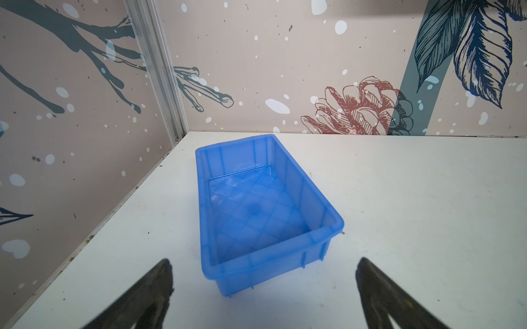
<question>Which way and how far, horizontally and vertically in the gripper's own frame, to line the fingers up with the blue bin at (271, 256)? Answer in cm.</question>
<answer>0.9 centimetres right, then 5.0 centimetres down</answer>
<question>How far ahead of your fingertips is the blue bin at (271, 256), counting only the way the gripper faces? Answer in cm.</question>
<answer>about 4.4 centimetres</answer>
